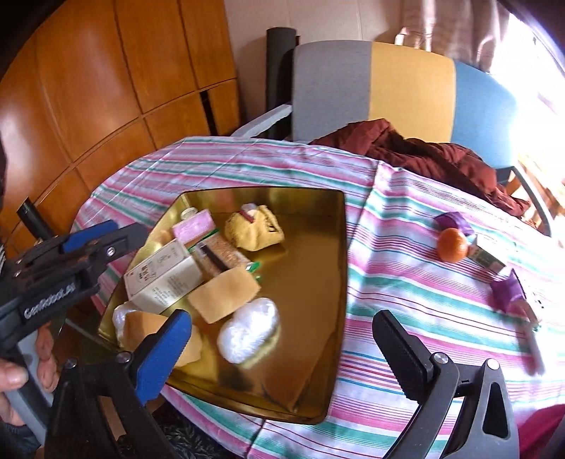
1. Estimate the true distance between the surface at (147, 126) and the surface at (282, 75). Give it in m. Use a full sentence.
Between the surface at (147, 126) and the surface at (282, 75), the distance is 0.718 meters.
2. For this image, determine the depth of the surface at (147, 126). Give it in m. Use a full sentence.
Measured from the camera, the surface at (147, 126) is 0.744 meters away.
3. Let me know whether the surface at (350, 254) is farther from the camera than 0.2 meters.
Yes.
